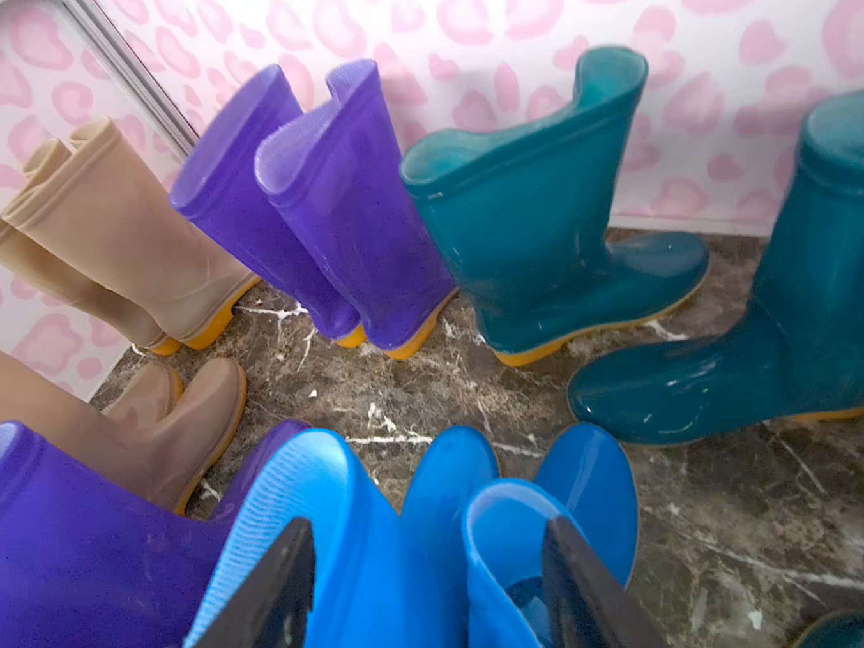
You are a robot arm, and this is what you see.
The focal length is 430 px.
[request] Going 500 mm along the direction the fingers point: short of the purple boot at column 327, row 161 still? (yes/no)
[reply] No
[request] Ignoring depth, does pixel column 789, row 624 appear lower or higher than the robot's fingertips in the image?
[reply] Pixel column 789, row 624 is lower in the image.
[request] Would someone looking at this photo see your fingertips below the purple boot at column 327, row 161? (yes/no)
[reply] Yes.
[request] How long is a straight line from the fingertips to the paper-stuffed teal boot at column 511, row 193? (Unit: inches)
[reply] About 8.6 in from the paper-stuffed teal boot at column 511, row 193.
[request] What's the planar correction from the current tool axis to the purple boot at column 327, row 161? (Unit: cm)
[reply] To center the purple boot at column 327, row 161 on the tool axis, the gripper moves 7.5 cm left and 2.7 cm up.
